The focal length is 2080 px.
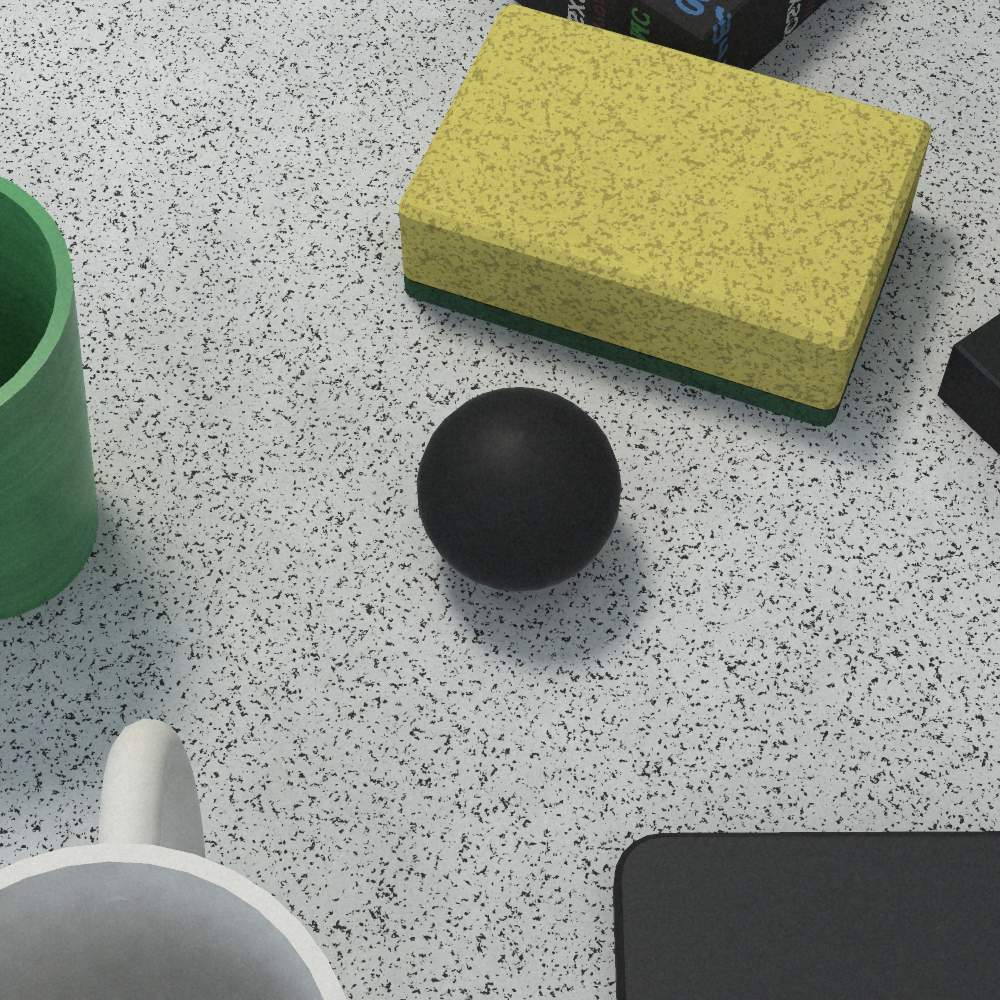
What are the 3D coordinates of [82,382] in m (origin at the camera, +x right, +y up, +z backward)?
(-0.082, 0.023, -0.408)

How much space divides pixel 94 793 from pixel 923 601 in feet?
0.59

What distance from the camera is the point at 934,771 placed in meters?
0.42

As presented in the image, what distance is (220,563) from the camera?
451 millimetres

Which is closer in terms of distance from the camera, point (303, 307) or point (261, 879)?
point (261, 879)

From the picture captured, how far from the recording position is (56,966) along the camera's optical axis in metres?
0.34

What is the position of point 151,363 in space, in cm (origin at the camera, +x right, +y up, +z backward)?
(-8.0, 3.1, -47.7)

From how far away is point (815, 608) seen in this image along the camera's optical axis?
0.44 metres

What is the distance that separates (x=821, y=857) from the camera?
40.7 centimetres

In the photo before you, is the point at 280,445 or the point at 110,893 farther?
the point at 280,445

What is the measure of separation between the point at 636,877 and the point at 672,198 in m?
0.15

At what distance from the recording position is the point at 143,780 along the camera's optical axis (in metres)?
0.33

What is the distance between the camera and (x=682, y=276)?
0.45 metres

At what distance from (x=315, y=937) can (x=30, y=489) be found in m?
0.10

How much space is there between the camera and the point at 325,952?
0.41 m

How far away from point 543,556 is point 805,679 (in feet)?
0.21

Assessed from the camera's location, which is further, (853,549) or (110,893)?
(853,549)
